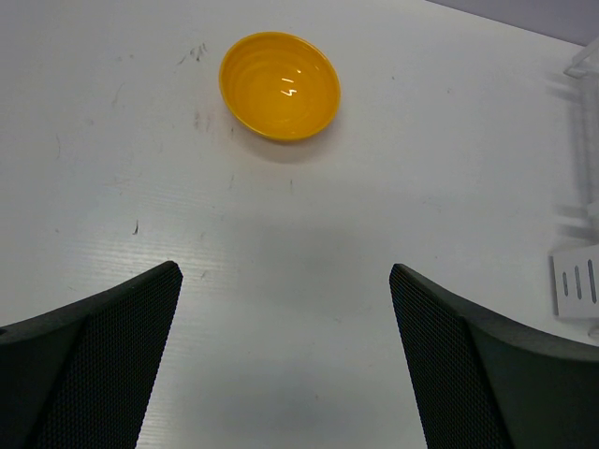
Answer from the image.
[INFO] camera range to the spot at pixel (423,66): 48.0 cm.
[INFO] the spot at pixel (415,117) / the spot at pixel (306,410) distance: 36.0 cm.
[INFO] camera depth of the spot at pixel (520,175): 47.5 cm.
